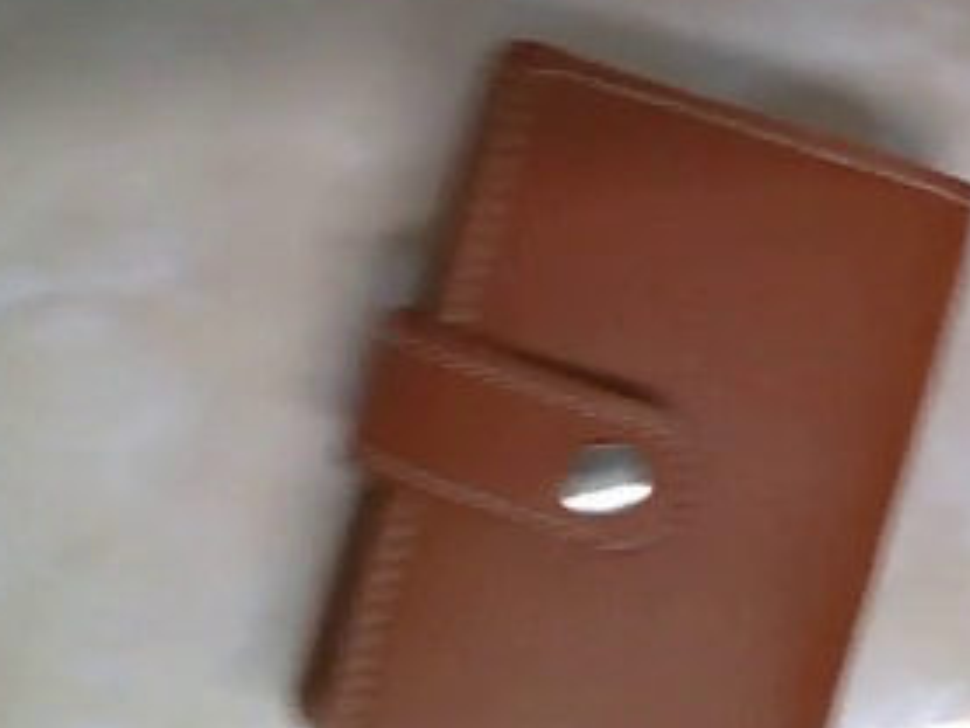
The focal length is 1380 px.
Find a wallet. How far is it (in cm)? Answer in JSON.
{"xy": [642, 404], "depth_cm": 18.3}
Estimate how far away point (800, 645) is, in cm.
19.6
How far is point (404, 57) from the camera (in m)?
0.20
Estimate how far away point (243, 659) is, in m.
0.20
